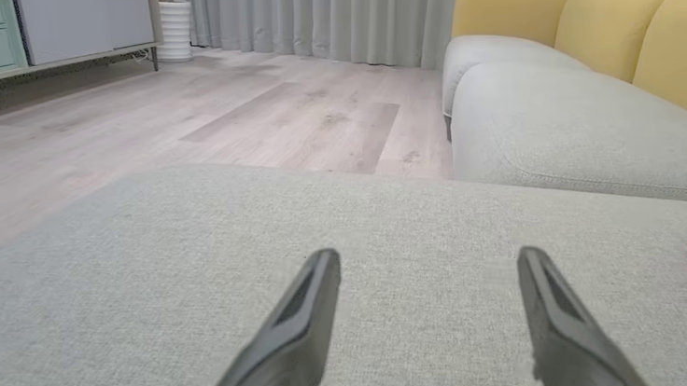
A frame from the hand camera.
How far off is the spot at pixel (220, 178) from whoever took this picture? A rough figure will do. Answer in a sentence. From the lens, the spot at pixel (220, 178) is about 19 in away.
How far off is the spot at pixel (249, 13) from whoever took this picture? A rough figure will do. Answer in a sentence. From the lens, the spot at pixel (249, 13) is about 150 in away.
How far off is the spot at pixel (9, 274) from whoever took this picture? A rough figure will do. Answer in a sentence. From the lens, the spot at pixel (9, 274) is about 13 in away.
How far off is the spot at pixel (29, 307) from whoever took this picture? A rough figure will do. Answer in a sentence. From the lens, the spot at pixel (29, 307) is about 12 in away.
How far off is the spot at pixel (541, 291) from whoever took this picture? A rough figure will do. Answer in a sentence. From the lens, the spot at pixel (541, 291) is about 3 in away.
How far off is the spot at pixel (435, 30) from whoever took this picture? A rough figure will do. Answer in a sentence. From the lens, the spot at pixel (435, 30) is about 139 in away.
